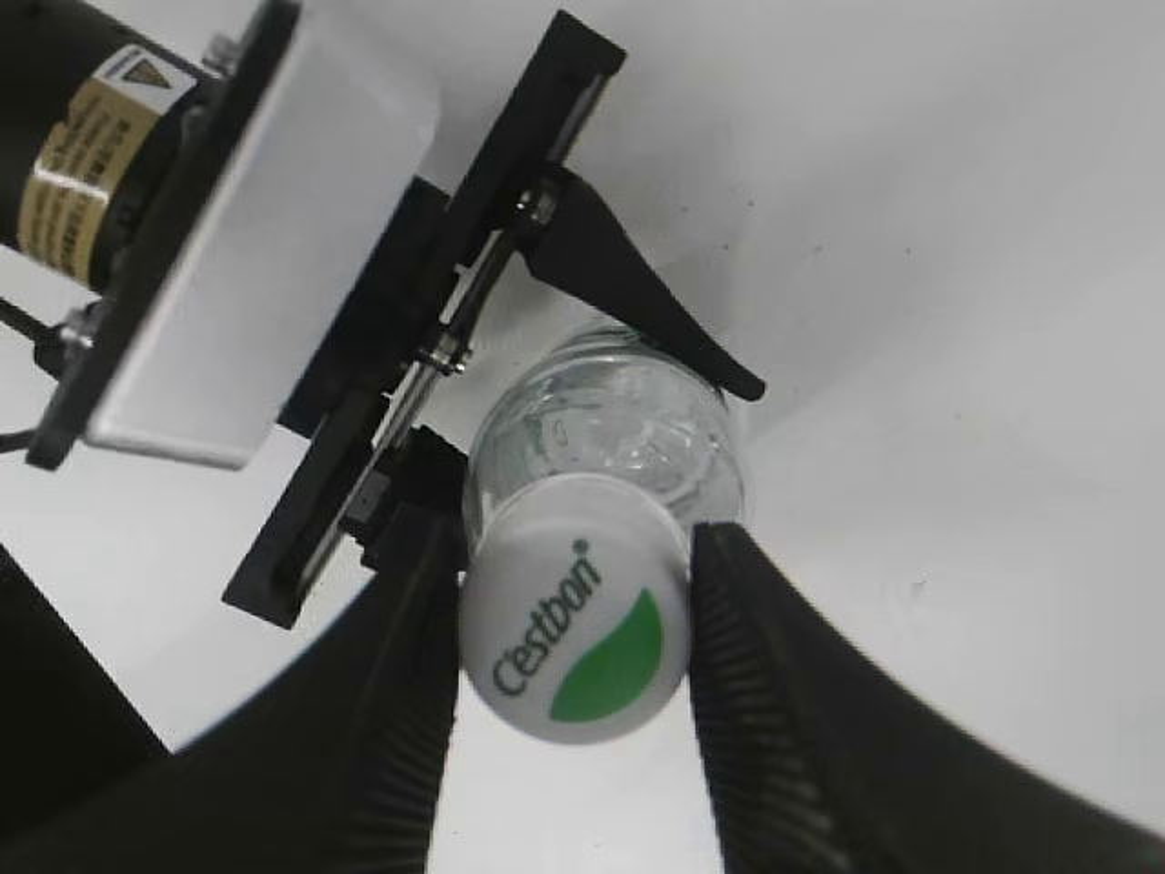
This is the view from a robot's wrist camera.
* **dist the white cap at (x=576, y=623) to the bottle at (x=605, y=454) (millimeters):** 54
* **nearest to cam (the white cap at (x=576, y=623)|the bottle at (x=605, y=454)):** white cap
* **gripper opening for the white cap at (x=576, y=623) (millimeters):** 29
